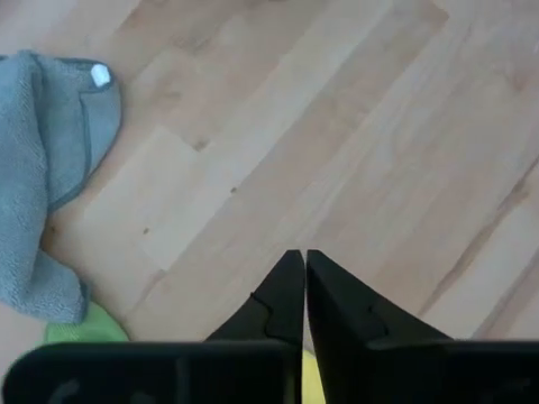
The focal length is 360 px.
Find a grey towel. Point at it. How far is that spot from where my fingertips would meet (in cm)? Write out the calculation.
Where the fingertips would meet: pixel (304, 268), depth ≈ 11.0 cm
Grey towel: pixel (0, 168), depth ≈ 29.0 cm
Forward = object depth − fingertip depth = 29.0 − 11.0 = 18.0 cm
Right of the fingertips ≈ -22.9 cm
Down from the fingertips ≈ -4.8 cm
Distance = √(forward² + right² + down²) = √(18.0² + (-22.9)² + (-4.8)²) = 29.5 cm
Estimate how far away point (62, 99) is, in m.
0.322
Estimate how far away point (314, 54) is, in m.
0.337
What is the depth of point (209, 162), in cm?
32.7
